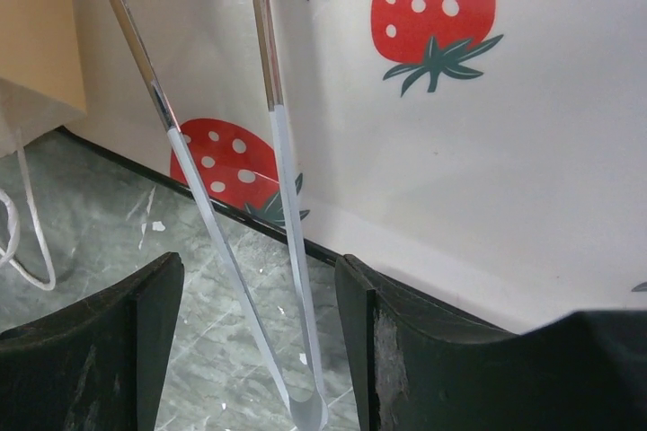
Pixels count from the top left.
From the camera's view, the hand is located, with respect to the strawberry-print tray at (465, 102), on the left.
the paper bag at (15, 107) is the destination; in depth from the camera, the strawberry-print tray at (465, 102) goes farther
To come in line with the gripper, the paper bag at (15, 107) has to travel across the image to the right.
